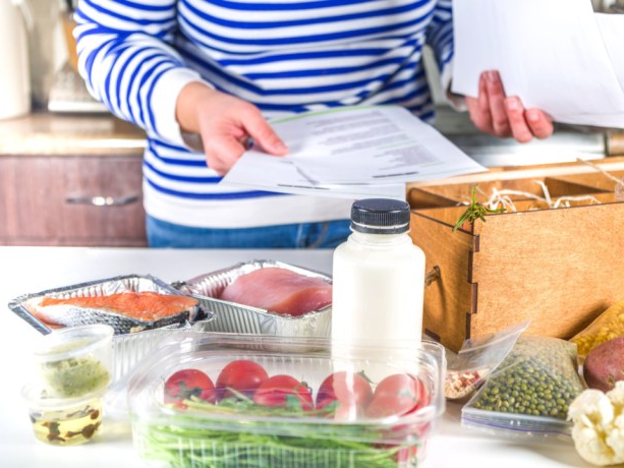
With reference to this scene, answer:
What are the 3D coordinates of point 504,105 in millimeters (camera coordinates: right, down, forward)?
(288, -193, 1185)

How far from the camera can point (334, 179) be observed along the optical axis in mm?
935

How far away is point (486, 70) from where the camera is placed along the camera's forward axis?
46.7 inches

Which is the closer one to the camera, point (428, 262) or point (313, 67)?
point (428, 262)

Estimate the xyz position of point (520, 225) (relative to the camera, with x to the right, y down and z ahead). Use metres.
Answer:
(0.22, -0.01, 0.83)

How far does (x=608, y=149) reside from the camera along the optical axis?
81.6 inches

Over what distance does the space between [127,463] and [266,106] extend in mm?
801

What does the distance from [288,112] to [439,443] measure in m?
0.77

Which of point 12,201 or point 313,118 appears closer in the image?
point 313,118

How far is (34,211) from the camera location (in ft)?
7.04

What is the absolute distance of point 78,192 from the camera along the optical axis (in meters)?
2.12

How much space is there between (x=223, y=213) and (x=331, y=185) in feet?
1.67

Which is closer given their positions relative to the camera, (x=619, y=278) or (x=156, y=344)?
(x=156, y=344)

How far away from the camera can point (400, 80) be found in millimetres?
1417

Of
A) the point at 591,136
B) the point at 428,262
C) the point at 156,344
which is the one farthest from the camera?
the point at 591,136

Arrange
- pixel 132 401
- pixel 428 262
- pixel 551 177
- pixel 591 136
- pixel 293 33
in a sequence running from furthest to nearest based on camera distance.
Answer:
pixel 591 136 → pixel 293 33 → pixel 551 177 → pixel 428 262 → pixel 132 401

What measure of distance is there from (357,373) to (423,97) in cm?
90

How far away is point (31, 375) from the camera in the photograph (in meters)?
0.84

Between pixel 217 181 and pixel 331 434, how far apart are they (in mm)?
843

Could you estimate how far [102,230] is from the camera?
7.12 ft

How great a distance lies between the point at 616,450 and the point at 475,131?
156cm

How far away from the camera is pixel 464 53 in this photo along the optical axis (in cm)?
122

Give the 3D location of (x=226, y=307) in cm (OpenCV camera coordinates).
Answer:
(-9, 8, 86)
